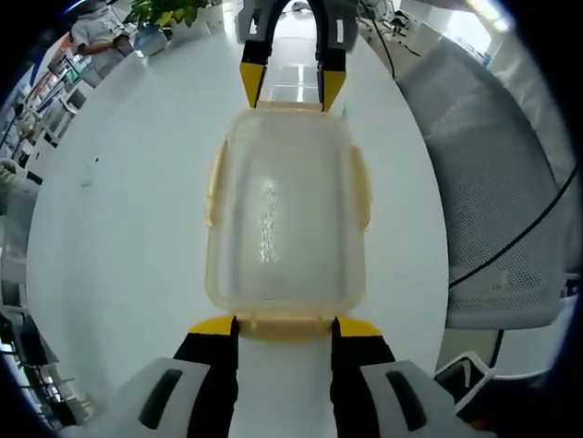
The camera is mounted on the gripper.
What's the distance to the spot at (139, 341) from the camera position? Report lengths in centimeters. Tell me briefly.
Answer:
The depth is 15.6cm.
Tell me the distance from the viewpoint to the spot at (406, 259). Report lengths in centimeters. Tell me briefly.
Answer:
I'd estimate 18.6cm.
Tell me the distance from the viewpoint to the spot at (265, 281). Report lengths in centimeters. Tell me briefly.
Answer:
I'd estimate 16.6cm.
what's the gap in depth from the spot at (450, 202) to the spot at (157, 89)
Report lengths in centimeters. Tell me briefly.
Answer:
8.0cm more distance.
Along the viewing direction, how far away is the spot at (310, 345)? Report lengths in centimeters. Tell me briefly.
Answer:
I'd estimate 16.2cm.
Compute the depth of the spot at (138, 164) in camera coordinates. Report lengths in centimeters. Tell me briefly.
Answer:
Depth: 22.7cm.
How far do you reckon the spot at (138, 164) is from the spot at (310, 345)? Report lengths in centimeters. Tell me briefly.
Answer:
Straight line: 33.9cm.
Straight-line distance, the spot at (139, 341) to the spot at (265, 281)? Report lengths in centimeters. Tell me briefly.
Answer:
approx 20.0cm
